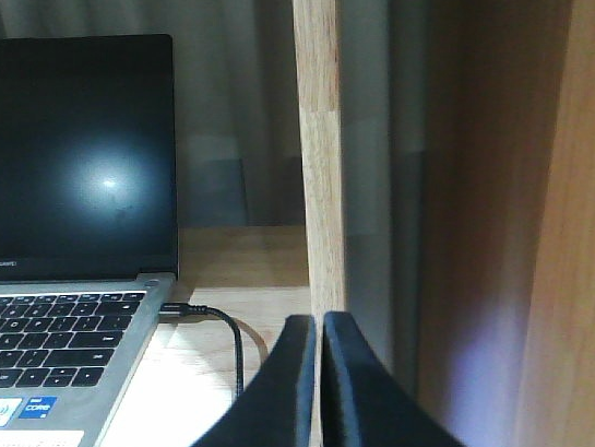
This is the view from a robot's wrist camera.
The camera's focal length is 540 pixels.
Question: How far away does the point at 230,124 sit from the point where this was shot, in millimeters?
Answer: 654 mm

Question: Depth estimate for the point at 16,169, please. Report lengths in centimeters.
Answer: 49.9 cm

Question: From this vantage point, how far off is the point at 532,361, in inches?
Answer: 16.4 in

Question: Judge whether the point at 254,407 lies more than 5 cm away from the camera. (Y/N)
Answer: Y

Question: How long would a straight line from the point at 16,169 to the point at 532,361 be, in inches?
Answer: 18.5 in

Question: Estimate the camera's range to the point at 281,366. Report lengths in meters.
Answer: 0.091 m

